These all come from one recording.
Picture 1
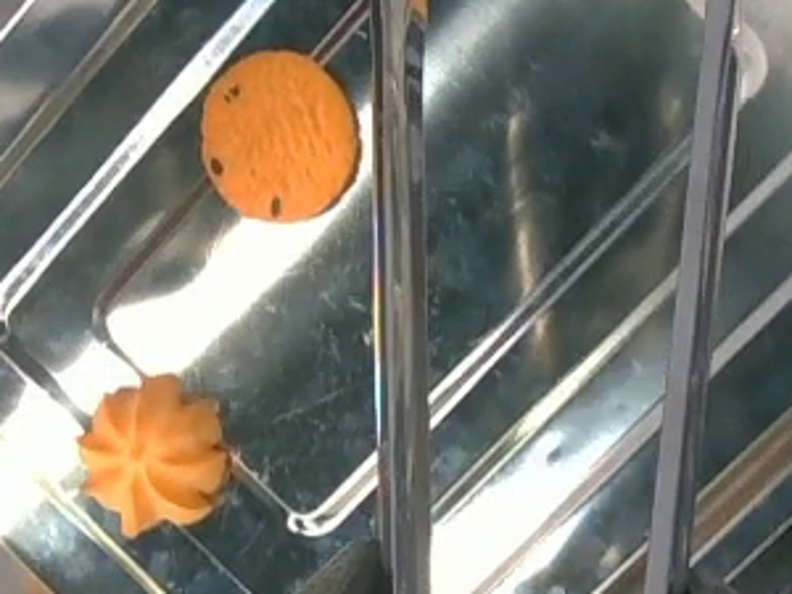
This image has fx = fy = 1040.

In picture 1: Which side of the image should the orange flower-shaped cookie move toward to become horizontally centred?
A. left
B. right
B

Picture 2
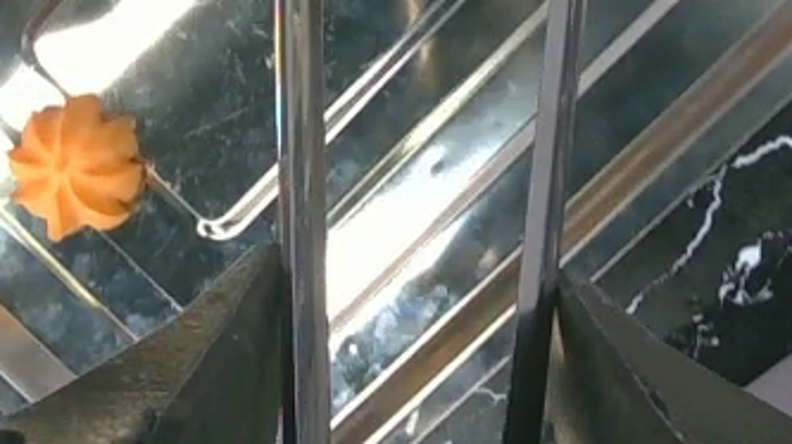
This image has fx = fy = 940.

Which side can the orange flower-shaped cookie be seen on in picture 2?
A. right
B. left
B

